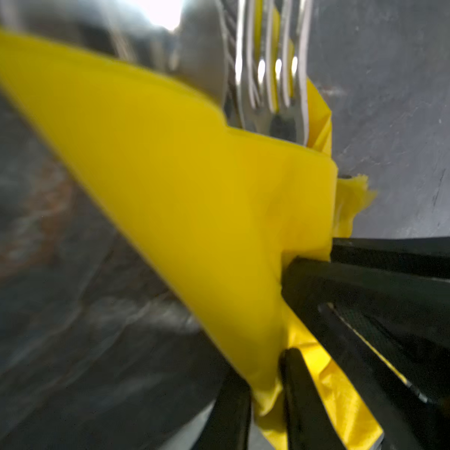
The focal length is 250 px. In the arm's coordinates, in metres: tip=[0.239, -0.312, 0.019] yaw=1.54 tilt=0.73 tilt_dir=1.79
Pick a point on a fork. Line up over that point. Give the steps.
Fork: at (278, 119)
Spot straight below the gripper: (247, 356)
Gap right in the image ≈ 0.009 m
Gap up in the image ≈ 0.081 m
Image right, in the arm's axes = (cos(yaw), sin(yaw)) = (cos(1.54), sin(1.54)) = (0.031, 1.000)
Image up, in the arm's axes = (-sin(yaw), cos(yaw)) = (-1.000, 0.031)
Move = gap right * image right + gap up * image up = 0.009 * (0.031, 1.000) + 0.081 * (-1.000, 0.031) = (-0.081, 0.012) m
New position = tip + move = (0.239, -0.312) + (-0.081, 0.012) = (0.158, -0.300) m
Distance to move = sqrt((-0.081)^2 + 0.012^2) = 0.082 m
Lined up already (within 0.02 m)? 0.082 >= 0.02, so no
